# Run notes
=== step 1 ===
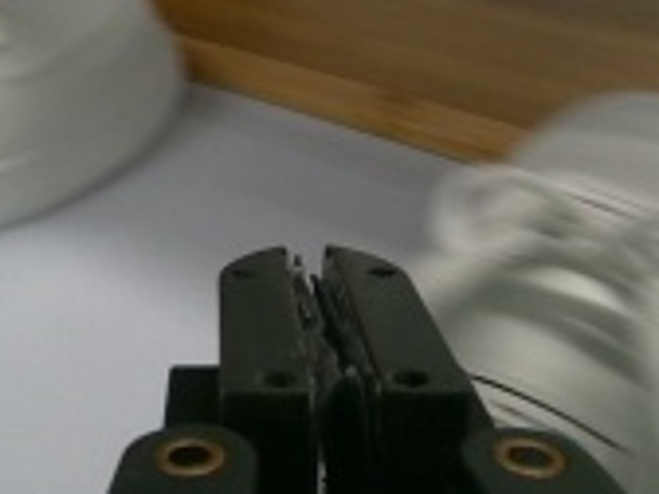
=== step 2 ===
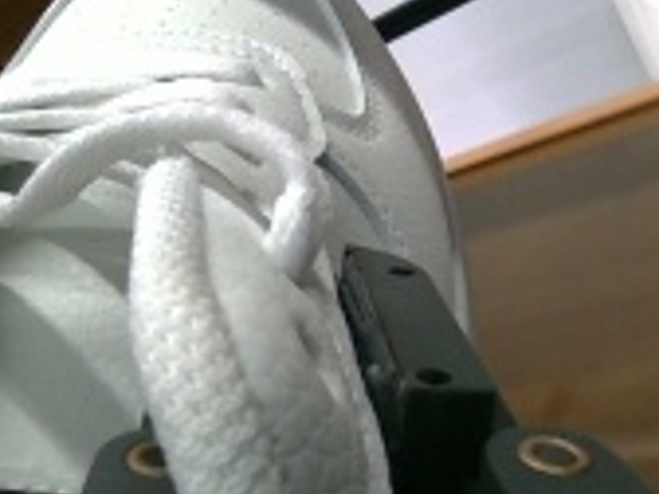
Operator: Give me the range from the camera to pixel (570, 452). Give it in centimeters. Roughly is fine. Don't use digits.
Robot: eight centimetres
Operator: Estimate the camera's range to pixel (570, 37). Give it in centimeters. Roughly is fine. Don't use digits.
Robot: one hundred eighty-one centimetres
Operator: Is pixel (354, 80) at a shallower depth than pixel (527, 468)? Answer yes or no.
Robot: no
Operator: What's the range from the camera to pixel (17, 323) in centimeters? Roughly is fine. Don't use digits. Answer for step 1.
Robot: twenty-nine centimetres
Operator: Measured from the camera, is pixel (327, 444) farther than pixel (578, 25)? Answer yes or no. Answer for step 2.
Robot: no
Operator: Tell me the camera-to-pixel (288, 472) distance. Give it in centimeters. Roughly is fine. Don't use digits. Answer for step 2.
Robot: seven centimetres
